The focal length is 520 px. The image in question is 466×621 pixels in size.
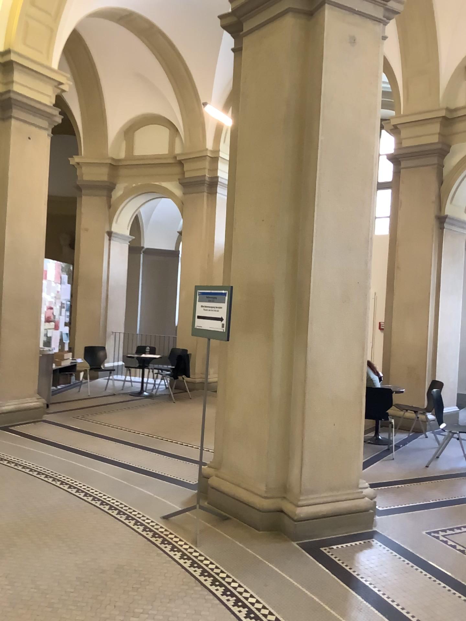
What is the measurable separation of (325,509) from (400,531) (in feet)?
1.99

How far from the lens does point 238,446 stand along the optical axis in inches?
166

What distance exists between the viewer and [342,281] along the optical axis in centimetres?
398

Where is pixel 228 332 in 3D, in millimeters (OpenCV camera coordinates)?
(-46, 188, 4098)

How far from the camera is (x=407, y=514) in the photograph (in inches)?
167

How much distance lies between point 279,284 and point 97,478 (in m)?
2.47

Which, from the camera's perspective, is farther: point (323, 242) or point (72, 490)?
point (72, 490)

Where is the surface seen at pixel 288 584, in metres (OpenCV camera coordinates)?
(0.33, 1.64, 3.08)

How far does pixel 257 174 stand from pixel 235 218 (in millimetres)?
404

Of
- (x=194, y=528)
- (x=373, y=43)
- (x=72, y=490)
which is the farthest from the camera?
(x=72, y=490)

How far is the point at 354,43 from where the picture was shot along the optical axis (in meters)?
3.96

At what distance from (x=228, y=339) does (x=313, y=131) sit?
173 centimetres

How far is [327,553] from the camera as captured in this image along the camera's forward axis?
3512mm

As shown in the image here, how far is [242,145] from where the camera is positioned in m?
4.36

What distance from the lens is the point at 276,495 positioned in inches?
156

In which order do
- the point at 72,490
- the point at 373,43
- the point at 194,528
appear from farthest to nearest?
the point at 72,490
the point at 373,43
the point at 194,528

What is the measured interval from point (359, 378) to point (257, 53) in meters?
2.76

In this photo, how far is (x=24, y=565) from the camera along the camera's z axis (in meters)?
3.15

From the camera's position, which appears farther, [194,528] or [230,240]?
[230,240]

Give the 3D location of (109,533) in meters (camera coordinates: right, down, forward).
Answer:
(-0.87, 1.57, 3.61)

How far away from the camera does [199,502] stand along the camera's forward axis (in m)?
4.20

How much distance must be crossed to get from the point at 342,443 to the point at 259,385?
786mm

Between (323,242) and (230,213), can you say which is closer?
(323,242)
